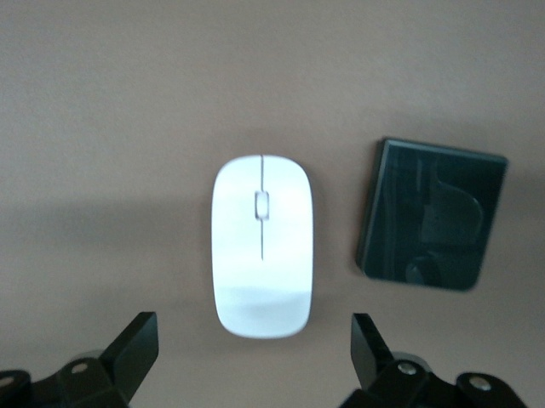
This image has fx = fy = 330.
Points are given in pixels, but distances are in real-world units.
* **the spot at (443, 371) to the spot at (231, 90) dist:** 228 millimeters
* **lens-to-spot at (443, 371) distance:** 219 millimeters
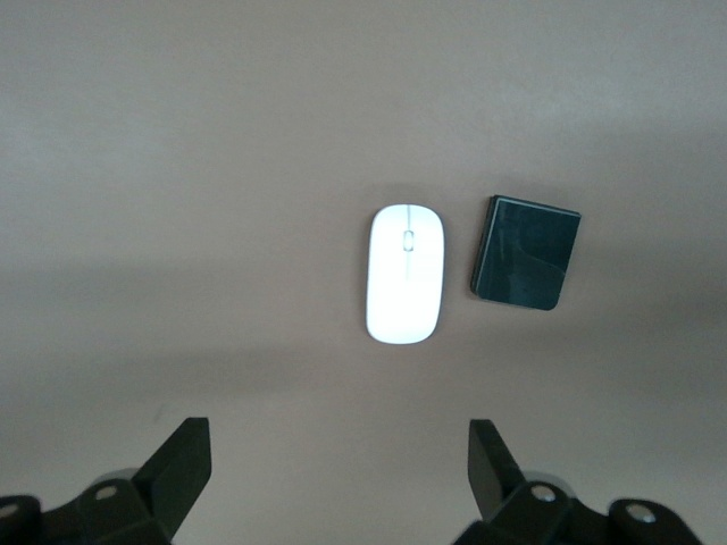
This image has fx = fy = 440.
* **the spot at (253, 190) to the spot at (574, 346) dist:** 303 millimeters
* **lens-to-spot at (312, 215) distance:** 349 millimeters
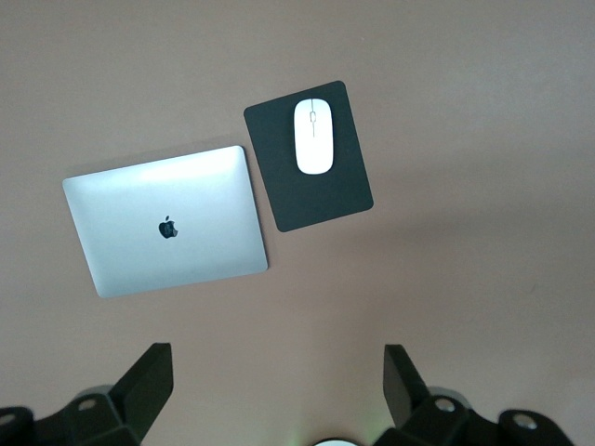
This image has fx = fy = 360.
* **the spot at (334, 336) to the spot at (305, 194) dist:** 263 millimeters
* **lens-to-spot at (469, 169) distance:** 585 millimeters
